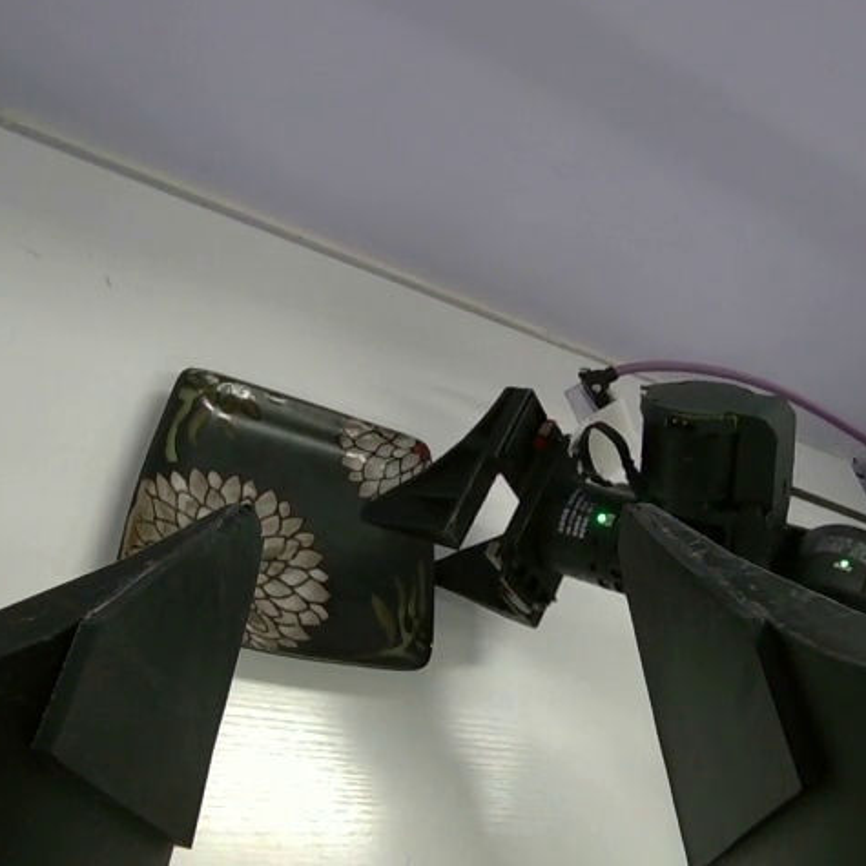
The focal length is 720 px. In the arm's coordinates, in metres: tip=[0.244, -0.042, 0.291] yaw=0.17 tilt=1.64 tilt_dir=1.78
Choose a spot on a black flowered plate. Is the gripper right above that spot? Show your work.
Black flowered plate: pixel (343, 584)
Where the gripper would land: (173, 839)
Offset right in the picture ≈ 0.061 m
Offset up in the picture ≈ 0.148 m
Picture right, in the arm's axes = (cos(yaw), sin(yaw)) = (cos(0.17), sin(0.17)) = (0.986, 0.169)
Picture up, in the arm's axes = (-sin(yaw), cos(yaw)) = (-0.169, 0.986)
Move = offset right × picture right + offset up × picture up = 0.061 × (0.986, 0.169) + 0.148 × (-0.169, 0.986) = (0.035, 0.156) m
Goal = tip + move = (0.244, -0.042) + (0.035, 0.156) = (0.279, 0.114) m
Distance to move = √(0.035² + 0.156²) = 0.160 m
Lined up (within 0.02 m)? 0.160 ≥ 0.02, so no
